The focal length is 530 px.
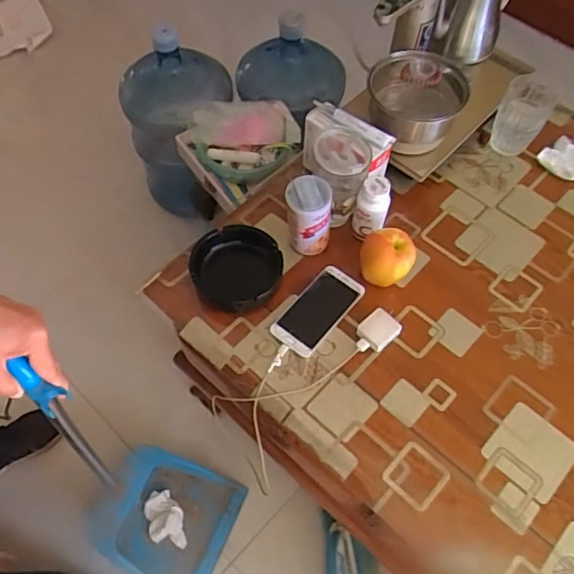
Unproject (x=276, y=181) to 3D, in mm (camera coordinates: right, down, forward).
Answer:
(-17, -177, 904)

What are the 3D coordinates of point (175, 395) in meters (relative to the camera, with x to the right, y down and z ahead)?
(-0.253, 0.247, 1.193)

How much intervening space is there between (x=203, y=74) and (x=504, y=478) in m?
1.01

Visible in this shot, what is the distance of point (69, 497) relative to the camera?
1117 mm

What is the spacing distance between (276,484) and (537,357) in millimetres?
597

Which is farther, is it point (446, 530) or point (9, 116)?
point (9, 116)

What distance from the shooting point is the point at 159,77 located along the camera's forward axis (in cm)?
123.4

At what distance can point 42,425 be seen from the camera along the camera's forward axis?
1155mm

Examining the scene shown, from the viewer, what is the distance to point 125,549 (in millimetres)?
1020

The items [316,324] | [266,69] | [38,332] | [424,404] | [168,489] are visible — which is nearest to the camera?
[38,332]

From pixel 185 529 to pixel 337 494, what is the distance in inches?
15.01

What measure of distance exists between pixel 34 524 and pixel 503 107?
1.20 m

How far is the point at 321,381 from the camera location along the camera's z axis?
732mm

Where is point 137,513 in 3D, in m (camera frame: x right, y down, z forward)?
(-0.299, 0.455, 1.049)

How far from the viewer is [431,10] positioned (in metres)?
0.80

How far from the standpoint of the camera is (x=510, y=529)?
641 mm

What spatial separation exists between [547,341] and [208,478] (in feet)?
2.30

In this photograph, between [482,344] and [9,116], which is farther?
[9,116]

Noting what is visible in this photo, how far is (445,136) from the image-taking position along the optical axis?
83.7cm

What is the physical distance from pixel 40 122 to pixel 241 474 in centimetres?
138.1

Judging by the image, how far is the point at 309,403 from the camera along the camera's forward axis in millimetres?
715

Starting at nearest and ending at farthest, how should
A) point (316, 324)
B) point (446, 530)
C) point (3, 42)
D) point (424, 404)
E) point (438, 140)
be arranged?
point (446, 530) < point (424, 404) < point (438, 140) < point (316, 324) < point (3, 42)

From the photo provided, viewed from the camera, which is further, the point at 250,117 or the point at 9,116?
the point at 9,116
